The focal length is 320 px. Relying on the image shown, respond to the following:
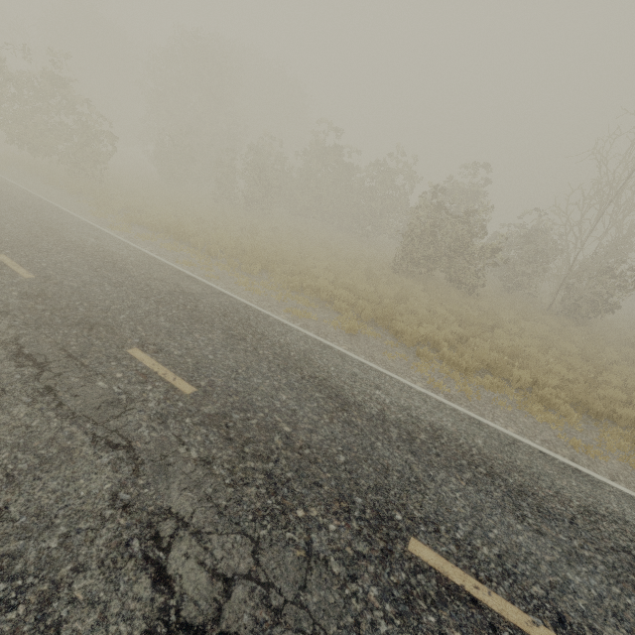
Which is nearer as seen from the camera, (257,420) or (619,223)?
(257,420)

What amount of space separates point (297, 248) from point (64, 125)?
45.4 ft

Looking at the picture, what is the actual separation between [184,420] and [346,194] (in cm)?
2480

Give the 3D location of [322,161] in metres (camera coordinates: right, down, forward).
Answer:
(0.41, -11.71, 23.80)

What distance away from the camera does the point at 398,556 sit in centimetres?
337

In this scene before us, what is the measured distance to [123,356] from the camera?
203 inches

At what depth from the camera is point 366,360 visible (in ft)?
24.4

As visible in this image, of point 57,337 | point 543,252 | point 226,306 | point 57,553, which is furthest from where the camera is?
point 543,252

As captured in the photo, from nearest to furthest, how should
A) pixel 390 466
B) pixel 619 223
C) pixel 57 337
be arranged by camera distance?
1. pixel 390 466
2. pixel 57 337
3. pixel 619 223

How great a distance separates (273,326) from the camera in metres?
7.69

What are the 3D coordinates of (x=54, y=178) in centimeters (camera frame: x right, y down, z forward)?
(-1365, -722, 1645)

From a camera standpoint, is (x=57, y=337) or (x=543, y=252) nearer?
(x=57, y=337)

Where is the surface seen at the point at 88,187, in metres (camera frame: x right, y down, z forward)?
(-11.99, -6.84, 16.64)

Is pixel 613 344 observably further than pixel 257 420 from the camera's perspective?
Yes

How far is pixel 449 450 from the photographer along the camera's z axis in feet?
16.9

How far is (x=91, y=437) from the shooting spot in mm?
3748

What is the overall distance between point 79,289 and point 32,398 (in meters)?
3.54

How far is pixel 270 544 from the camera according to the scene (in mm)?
3172

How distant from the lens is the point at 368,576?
10.2 ft

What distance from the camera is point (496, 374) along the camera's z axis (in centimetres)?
845

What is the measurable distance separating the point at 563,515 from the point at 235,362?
553 cm

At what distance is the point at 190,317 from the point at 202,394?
2598 mm
